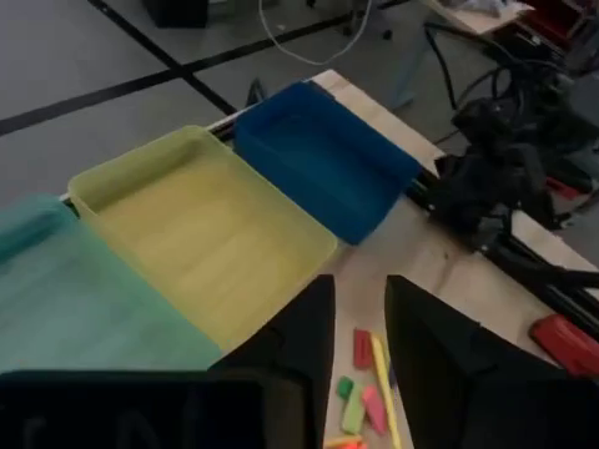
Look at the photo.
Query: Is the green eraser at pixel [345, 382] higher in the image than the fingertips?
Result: No.
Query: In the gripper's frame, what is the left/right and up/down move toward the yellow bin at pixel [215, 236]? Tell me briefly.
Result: The gripper should go 0.157m left and 0.130m down.
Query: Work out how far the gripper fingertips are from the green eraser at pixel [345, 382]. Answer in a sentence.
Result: Measured from the fingertips, the green eraser at pixel [345, 382] is 0.382m away.
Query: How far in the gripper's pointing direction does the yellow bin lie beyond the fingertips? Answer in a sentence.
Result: The approach-axis offset between the TCP and the yellow bin is 0.383m.
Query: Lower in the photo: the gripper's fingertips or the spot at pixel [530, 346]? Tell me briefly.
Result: In the photo, the spot at pixel [530, 346] appears lower than the gripper's fingertips.
